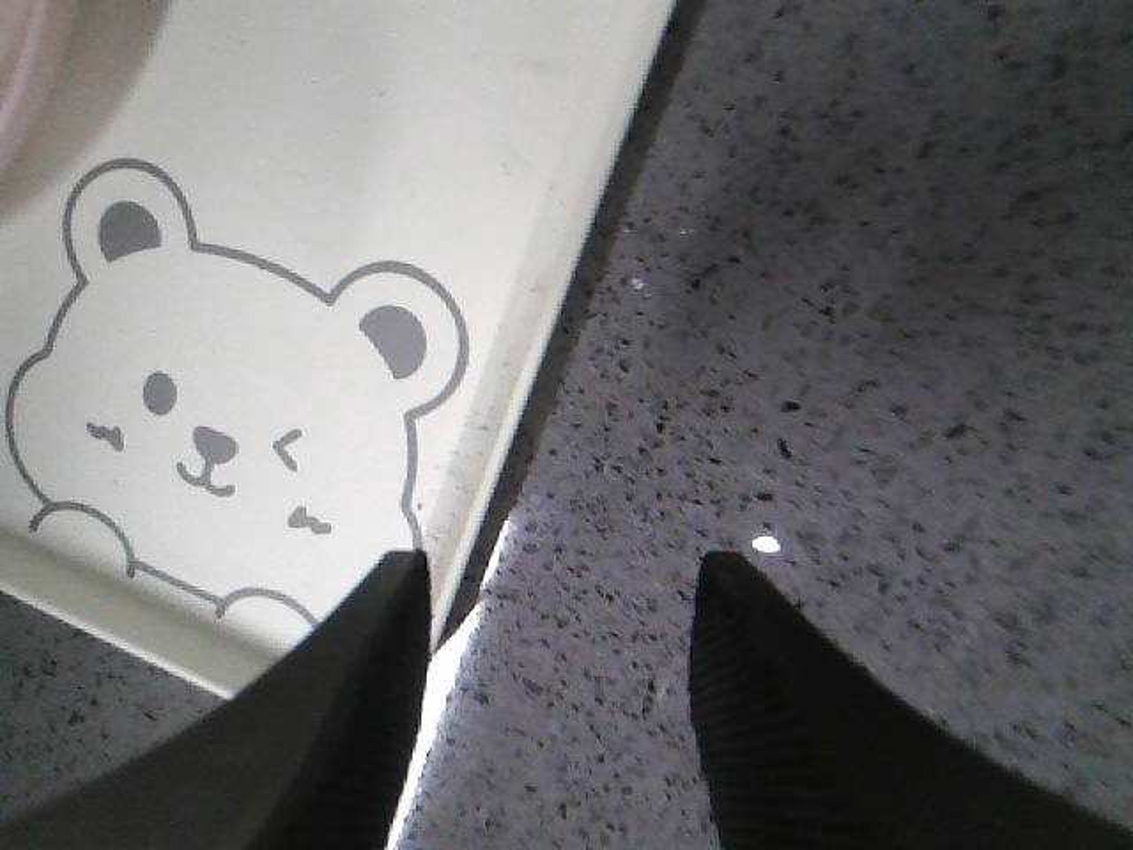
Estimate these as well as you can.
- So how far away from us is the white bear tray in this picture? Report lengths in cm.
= 19.9
